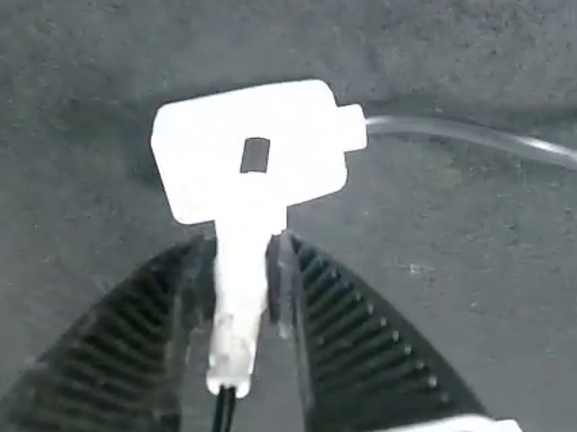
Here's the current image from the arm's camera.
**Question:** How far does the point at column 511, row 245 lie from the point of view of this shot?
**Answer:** 9.0 inches.

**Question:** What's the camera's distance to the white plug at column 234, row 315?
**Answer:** 5.0 inches.

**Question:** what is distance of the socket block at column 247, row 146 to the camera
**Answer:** 6.1 inches.

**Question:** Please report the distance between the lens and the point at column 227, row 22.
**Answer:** 6.5 inches.

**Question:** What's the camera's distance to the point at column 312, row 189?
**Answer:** 6.9 inches.

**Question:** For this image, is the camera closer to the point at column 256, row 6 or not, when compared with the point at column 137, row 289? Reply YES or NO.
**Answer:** NO.

